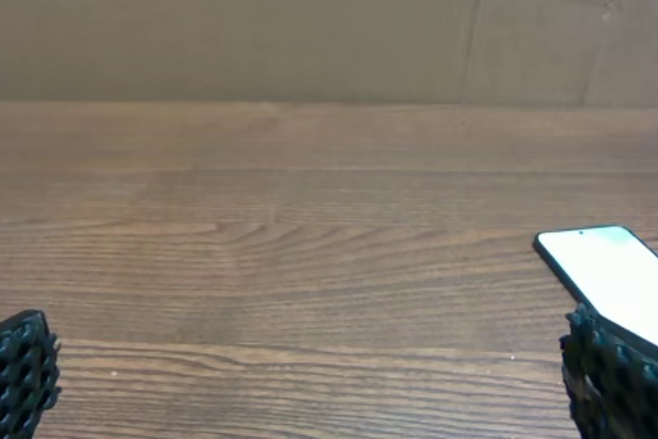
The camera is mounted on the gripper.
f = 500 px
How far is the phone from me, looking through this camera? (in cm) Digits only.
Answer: 34
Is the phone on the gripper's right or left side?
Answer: right
